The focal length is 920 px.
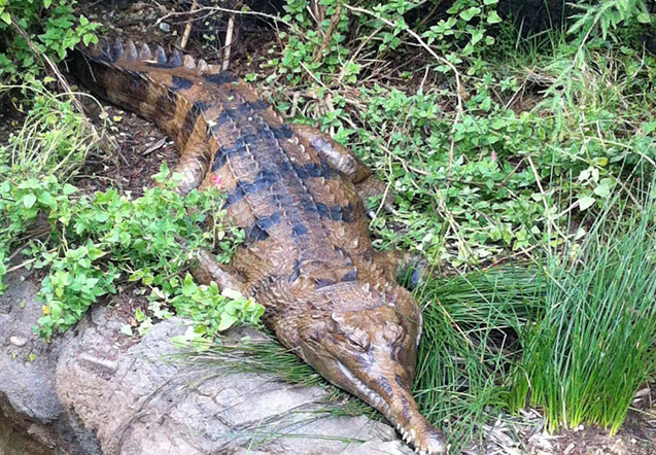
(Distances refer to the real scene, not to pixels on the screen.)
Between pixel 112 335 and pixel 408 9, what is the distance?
2.67 meters

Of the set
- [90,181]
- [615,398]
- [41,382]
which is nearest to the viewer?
[615,398]

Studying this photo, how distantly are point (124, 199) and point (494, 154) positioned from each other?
1.91 meters

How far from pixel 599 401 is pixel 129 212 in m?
2.16

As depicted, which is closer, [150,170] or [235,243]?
[235,243]

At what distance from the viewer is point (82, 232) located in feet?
13.8

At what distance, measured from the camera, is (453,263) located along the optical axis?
441 cm

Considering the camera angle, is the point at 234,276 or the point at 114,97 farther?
the point at 114,97

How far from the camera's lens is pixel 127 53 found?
5.65 meters

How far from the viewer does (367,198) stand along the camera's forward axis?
4997mm

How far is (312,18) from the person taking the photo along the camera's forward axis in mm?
5830

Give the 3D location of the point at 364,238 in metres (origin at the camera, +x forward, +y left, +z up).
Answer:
(4.54, -0.18, -0.05)

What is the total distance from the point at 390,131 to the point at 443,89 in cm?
53

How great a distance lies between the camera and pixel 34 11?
204 inches

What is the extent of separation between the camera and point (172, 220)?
14.0 feet

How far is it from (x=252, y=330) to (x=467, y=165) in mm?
1540

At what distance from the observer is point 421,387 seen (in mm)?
3751

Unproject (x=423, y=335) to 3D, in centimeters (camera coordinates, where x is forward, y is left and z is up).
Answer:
(392, -41, -46)

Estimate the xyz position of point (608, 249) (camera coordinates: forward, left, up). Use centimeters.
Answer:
(381, -116, -9)

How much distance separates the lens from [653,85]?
524 centimetres

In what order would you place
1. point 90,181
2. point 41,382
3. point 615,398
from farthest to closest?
1. point 90,181
2. point 41,382
3. point 615,398

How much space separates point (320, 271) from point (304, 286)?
0.11 m

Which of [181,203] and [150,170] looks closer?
[181,203]
